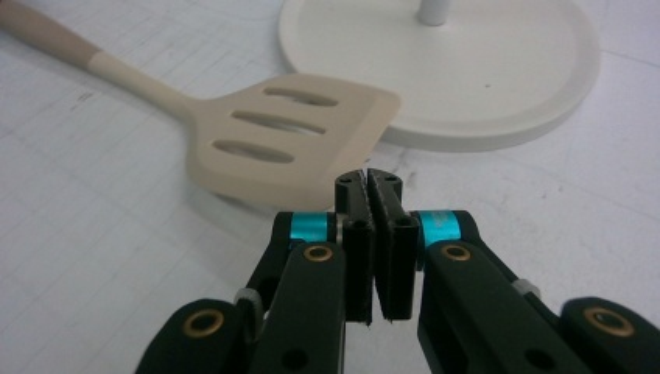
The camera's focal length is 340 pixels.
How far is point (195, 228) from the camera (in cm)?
15.6
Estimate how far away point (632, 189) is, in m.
0.17
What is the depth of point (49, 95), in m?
0.20
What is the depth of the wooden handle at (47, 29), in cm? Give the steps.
Real size ≈ 2.0 cm
Endpoints: (39, 47), (52, 20)
Size in the image = sqrt((52 - 39)^2 + (47 - 20)^2) = 30 px
Depth = focal length * real size / size in the image = 340 * 2.0 / 30 = 22.7 cm
